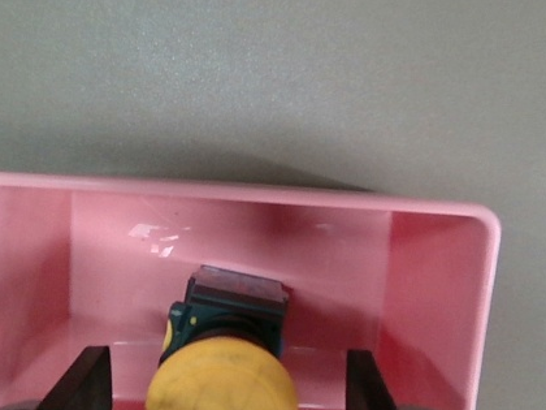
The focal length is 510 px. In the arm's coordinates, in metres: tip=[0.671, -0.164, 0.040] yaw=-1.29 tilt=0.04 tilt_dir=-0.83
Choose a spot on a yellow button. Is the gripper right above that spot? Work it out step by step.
Yellow button: at (220, 409)
Spot straight below the gripper: (232, 370)
Offset right in the picture ≈ -0.002 m
Offset up in the picture ≈ 0.009 m (measured in the arm's xy plane; from this camera angle, the point appears below the landing spot)
Picture right, in the arm's axes = (cos(yaw), sin(yaw)) = (cos(-1.29), sin(-1.29)) = (0.277, -0.961)
Picture up, in the arm's axes = (-sin(yaw), cos(yaw)) = (0.961, 0.277)
Move = offset right · picture right + offset up · picture up = -0.002 · (0.277, -0.961) + 0.009 · (0.961, 0.277) = (0.008, 0.004) m
Target = tip + move = (0.671, -0.164) + (0.008, 0.004) = (0.679, -0.160) m
Length of the move = √(0.008² + 0.004²) = 0.009 m
Lined up (within 0.02 m)? 0.009 < 0.02, so yes
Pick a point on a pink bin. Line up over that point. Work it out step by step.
Pink bin: at (64, 263)
Spot straight below the gripper: (232, 370)
Offset right in the picture ≈ -0.064 m
Offset up in the picture ≈ 0.028 m
Picture right, in the arm's axes = (cos(yaw), sin(yaw)) = (cos(-1.29), sin(-1.29)) = (0.277, -0.961)
Picture up, in the arm's axes = (-sin(yaw), cos(yaw)) = (0.961, 0.277)
Move = offset right · picture right + offset up · picture up = -0.064 · (0.277, -0.961) + 0.028 · (0.961, 0.277) = (0.009, 0.069) m
Target = tip + move = (0.671, -0.164) + (0.009, 0.069) = (0.680, -0.095) m
Length of the move = √(0.009² + 0.069²) = 0.070 m
Lined up to begin with (within 0.02 m)? 0.070 ≥ 0.02, so no
